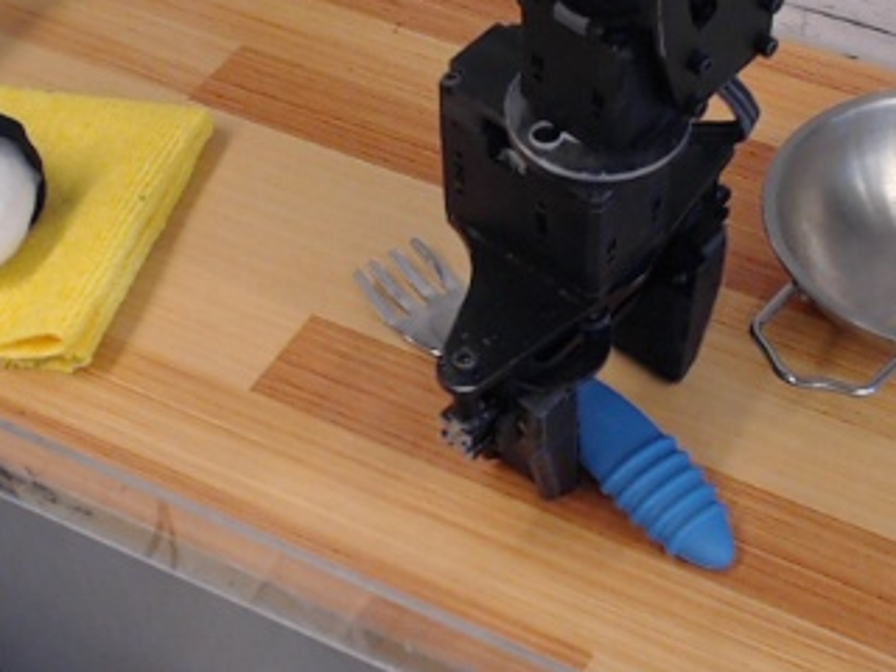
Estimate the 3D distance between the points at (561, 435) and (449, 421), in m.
0.028
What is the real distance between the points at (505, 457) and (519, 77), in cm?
10.6
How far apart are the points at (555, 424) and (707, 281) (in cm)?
6.0
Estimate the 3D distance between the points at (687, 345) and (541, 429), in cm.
6.5
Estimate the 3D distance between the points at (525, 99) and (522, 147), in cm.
1.1
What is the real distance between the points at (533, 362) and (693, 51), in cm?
9.1
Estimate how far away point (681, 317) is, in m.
0.433
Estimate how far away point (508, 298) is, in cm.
38.6
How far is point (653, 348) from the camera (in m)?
0.450
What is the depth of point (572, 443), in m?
0.407
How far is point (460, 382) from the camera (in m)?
0.370
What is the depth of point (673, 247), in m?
0.422
